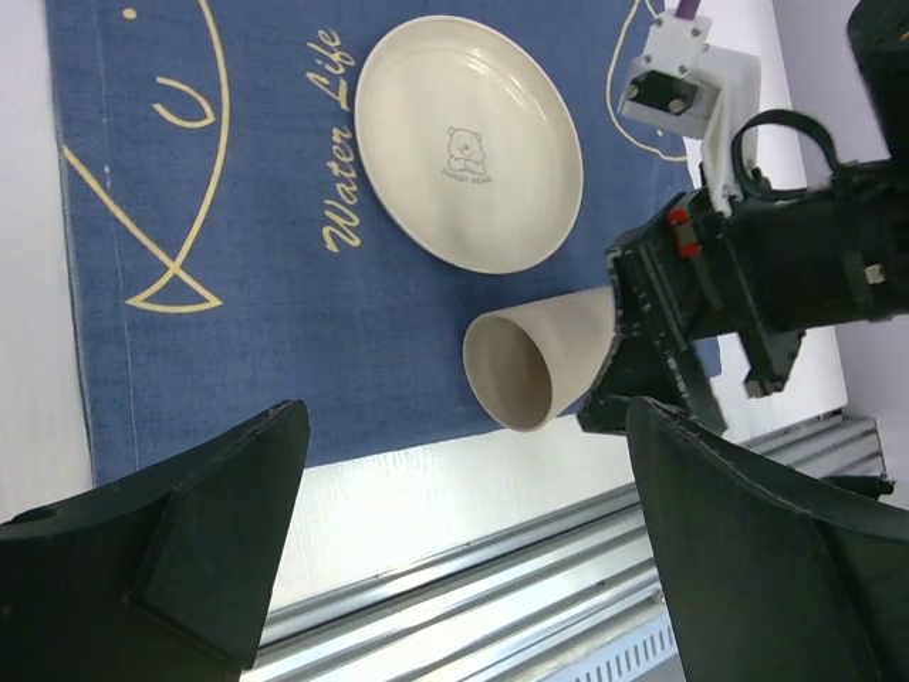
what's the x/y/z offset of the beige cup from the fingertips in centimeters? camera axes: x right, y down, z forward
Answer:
6.4, -2.9, 21.8
